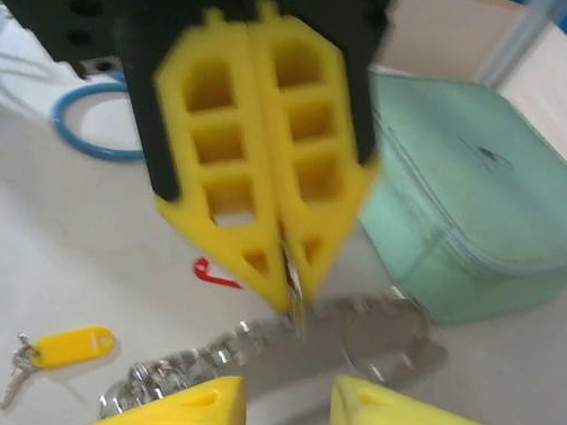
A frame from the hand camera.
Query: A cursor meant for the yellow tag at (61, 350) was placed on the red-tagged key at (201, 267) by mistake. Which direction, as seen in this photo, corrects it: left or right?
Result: left
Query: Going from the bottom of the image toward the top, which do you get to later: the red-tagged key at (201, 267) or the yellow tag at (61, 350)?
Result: the red-tagged key
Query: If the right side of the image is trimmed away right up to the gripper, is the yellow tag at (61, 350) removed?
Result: no
